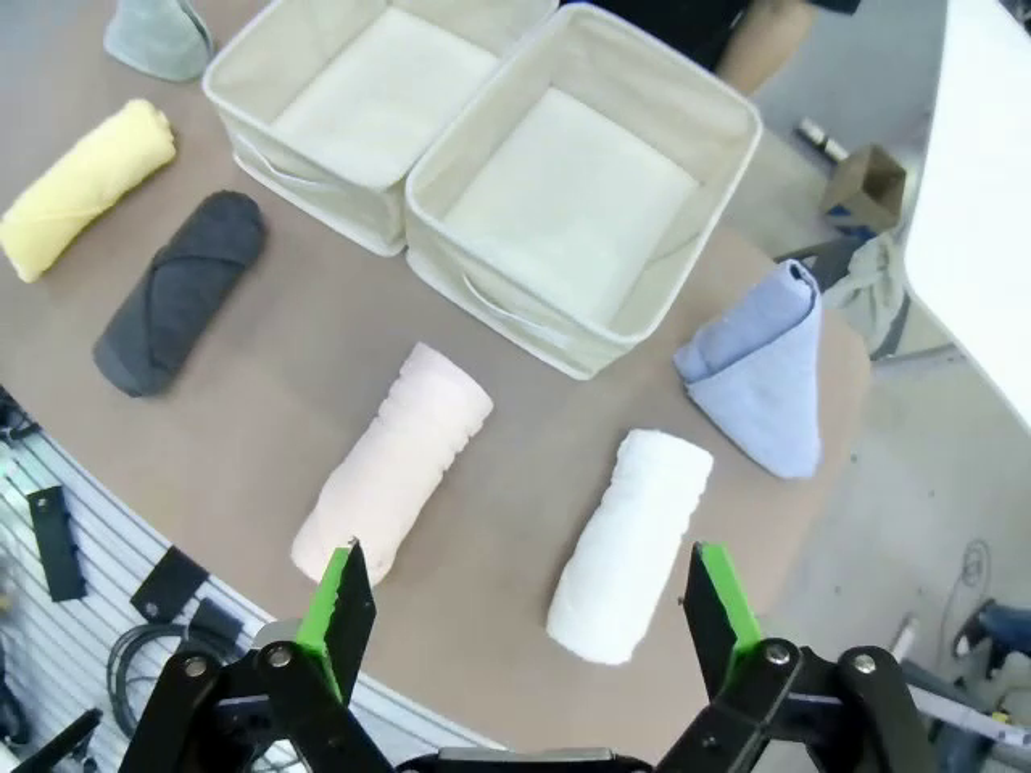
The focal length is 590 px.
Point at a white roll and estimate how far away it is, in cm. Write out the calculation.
Position in the image: (617, 570)
Opposite edges: (581, 657), (672, 437)
Size in pixels = √((672 − 581)² + (657 − 437)²) = 238 px
Real size ≈ 20.7 cm
Depth = focal length × real size / size in pixels = 590 × 20.7 / 238 = 51.3 cm
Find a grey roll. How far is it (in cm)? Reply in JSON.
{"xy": [152, 334], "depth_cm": 44.1}
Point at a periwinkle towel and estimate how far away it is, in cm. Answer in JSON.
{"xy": [746, 366], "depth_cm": 47.9}
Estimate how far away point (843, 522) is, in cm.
159.9
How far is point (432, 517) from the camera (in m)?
0.53
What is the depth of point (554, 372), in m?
0.56
